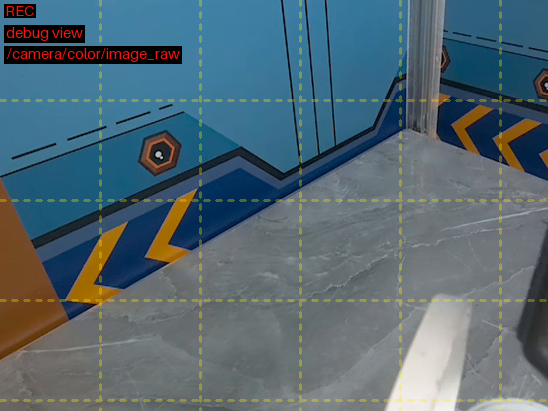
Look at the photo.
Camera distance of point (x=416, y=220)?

Depth: 553 mm.

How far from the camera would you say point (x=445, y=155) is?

Somewhere near 669 mm.

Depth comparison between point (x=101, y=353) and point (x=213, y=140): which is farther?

Point (x=213, y=140) is more distant.

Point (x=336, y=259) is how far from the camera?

Somewhere near 520 mm.

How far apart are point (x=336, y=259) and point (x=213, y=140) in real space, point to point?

198 mm

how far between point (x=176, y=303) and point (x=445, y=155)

About 429 mm apart.

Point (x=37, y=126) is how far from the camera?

460 mm, roughly.

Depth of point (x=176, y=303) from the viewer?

Close to 505 mm.

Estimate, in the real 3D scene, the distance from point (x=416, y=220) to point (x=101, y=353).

roughly 357 mm

